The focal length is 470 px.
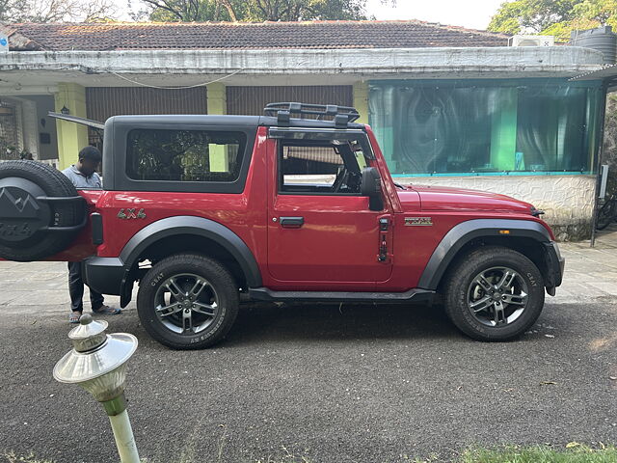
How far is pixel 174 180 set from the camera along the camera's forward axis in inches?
159

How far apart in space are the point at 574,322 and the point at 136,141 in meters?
4.60

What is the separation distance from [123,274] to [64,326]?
1.42m

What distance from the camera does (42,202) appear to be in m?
3.72

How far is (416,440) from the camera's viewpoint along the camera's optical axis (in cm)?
273

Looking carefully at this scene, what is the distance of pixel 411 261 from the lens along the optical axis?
13.5ft

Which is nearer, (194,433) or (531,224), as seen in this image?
(194,433)

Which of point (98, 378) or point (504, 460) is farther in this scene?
point (504, 460)

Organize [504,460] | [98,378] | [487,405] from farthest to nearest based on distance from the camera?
[487,405] → [504,460] → [98,378]

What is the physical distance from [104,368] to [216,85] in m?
9.45

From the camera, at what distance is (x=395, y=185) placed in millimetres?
4395

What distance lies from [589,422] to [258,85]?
9.20m

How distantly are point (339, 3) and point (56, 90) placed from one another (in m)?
17.1

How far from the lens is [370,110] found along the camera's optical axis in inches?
386

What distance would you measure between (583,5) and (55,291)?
31.0 metres

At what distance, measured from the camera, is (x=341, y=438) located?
2.76 meters

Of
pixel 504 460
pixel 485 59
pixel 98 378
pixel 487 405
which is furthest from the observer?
pixel 485 59

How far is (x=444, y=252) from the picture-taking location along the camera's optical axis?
404 centimetres

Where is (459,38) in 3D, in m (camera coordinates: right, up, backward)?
(3.77, 4.84, -11.71)

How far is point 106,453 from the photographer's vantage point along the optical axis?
2.64m

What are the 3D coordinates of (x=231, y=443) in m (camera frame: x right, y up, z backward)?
(-0.45, -1.23, -2.72)

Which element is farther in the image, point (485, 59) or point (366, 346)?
point (485, 59)

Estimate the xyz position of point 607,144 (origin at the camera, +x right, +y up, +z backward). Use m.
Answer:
(7.45, 2.17, -11.65)
